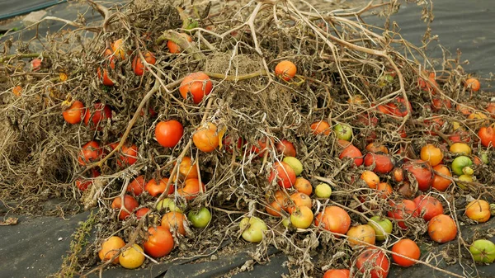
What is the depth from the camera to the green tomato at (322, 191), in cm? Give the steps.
Edge pixels: (314, 190), (332, 190)
Real size across the line of sight ≈ 9.7 cm
Apparent size = 332 − 314 = 18 px
Focal length ≈ 470 px
Distance from the camera = focal length × real size / apparent size = 470 × 9.7 / 18 = 253.3 cm
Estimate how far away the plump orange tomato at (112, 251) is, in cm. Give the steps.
Edge pixels: (116, 236), (106, 261)
Real size across the line of sight ≈ 13.8 cm
Apparent size = √((116 − 106)² + (261 − 236)²) = 27 px
Distance from the camera = focal length × real size / apparent size = 470 × 13.8 / 27 = 240.2 cm
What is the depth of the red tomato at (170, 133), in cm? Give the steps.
Edge pixels: (154, 133), (183, 133)
Real size across the line of sight ≈ 16.3 cm
Apparent size = 183 − 154 = 29 px
Distance from the camera = focal length × real size / apparent size = 470 × 16.3 / 29 = 264.2 cm
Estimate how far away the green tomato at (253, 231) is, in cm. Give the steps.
Edge pixels: (239, 227), (267, 227)
Real size across the line of sight ≈ 14.9 cm
Apparent size = 267 − 239 = 28 px
Distance from the camera = focal length × real size / apparent size = 470 × 14.9 / 28 = 250.1 cm
